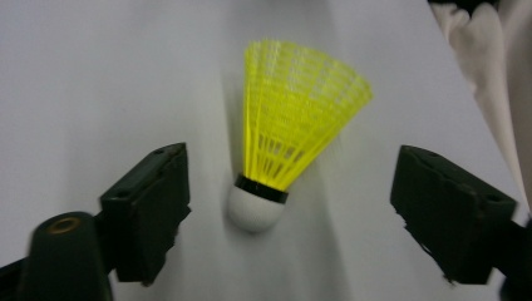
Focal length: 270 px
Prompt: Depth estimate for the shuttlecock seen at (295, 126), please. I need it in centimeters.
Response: Somewhere near 11.8 centimeters.

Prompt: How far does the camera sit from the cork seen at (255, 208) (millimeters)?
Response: I'd say 121 millimeters.

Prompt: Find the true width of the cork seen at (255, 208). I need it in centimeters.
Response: Looks like 2.4 centimeters.

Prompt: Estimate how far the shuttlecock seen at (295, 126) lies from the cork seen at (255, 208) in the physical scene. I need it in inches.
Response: About 1.6 inches, straight-line.

